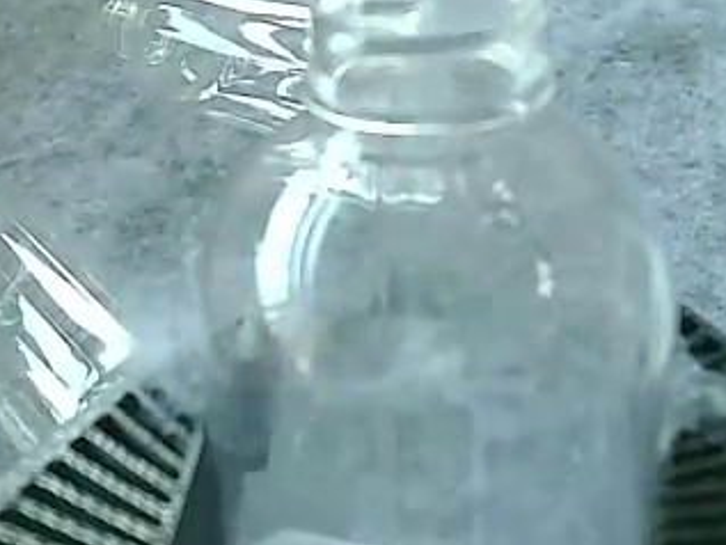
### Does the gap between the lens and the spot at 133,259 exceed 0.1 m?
Yes

